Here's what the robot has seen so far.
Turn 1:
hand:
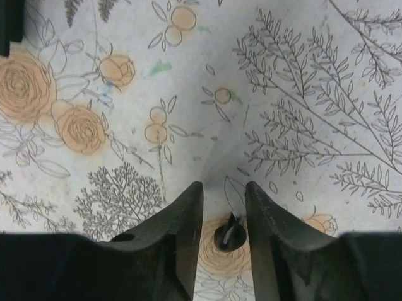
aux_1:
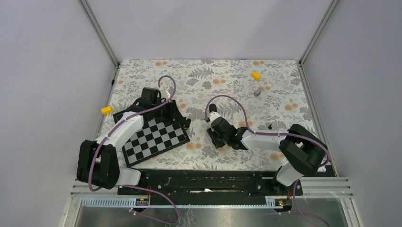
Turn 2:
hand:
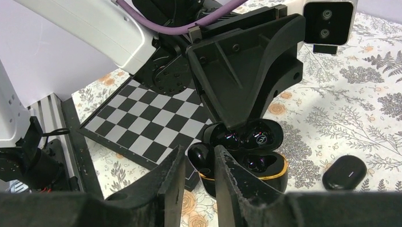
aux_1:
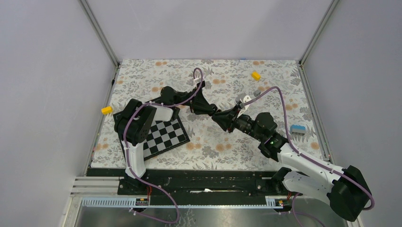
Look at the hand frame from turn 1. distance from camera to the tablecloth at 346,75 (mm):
132
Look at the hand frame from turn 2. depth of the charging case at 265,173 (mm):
139
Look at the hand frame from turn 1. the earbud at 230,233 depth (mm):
156
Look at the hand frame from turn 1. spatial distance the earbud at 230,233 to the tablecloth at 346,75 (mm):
106
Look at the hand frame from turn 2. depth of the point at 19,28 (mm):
575
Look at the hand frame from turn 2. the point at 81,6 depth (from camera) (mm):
242
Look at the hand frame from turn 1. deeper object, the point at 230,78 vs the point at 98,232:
point at 98,232
